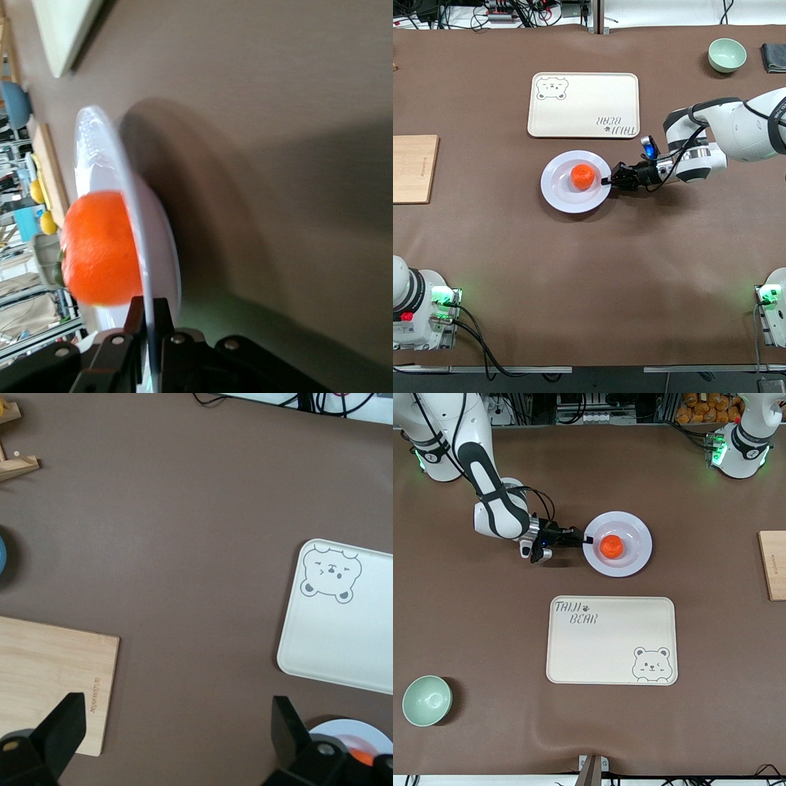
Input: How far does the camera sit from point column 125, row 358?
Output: 10.4 centimeters.
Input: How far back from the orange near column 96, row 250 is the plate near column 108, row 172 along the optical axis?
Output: 5.8 centimeters.
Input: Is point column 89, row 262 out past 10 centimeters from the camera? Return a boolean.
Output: True
